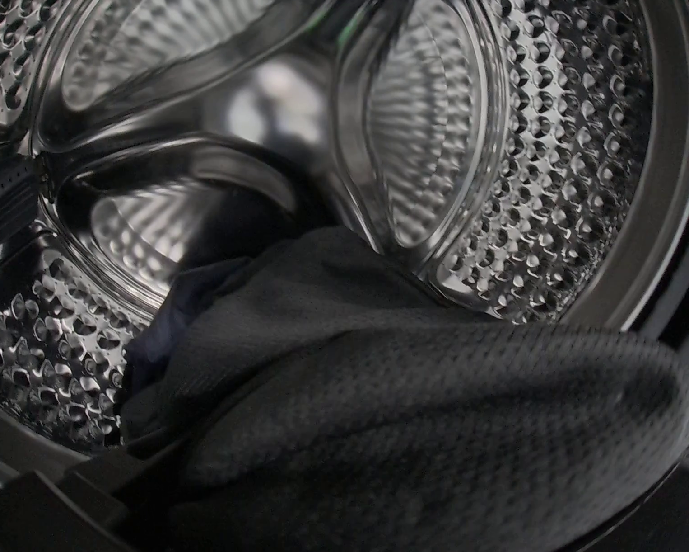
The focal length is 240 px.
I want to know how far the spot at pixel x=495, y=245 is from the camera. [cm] 24.2 centimeters.
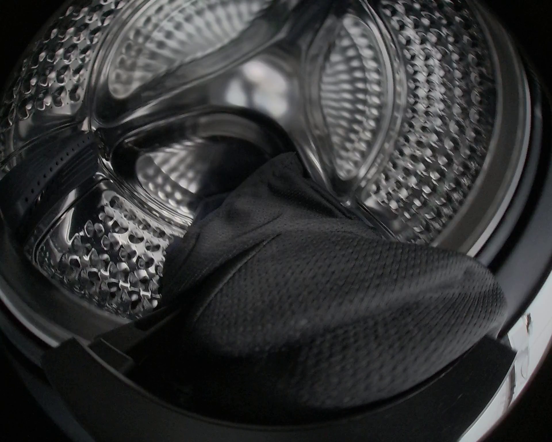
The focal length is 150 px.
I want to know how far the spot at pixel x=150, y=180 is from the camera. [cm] 18.9 centimeters.
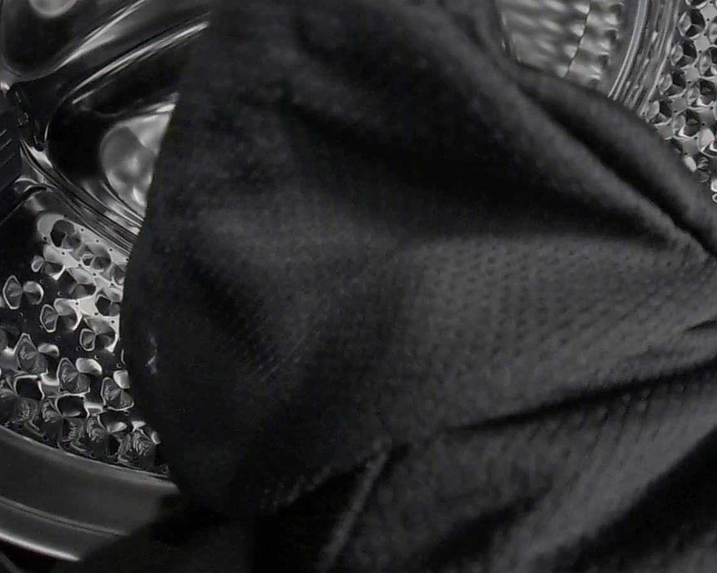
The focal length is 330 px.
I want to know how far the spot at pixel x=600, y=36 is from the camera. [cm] 17.9 centimeters.
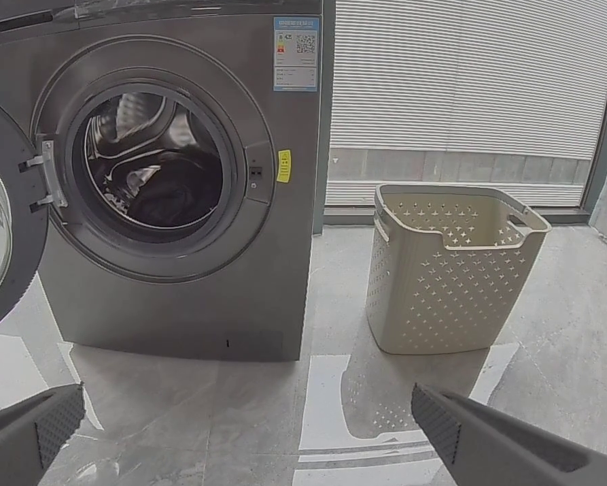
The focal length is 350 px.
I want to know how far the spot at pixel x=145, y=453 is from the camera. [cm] 57.4 centimeters.
